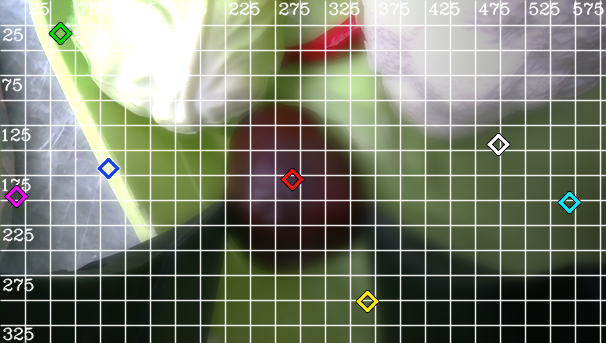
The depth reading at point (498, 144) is 170 millimetres.
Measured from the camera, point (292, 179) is 130 millimetres away.
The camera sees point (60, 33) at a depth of 148 millimetres.
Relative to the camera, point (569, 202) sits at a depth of 163 millimetres.
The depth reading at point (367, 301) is 191 millimetres.
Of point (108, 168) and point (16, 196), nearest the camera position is point (108, 168).
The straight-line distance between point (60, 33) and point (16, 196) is 196 millimetres.
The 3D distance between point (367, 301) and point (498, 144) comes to 119 millimetres.
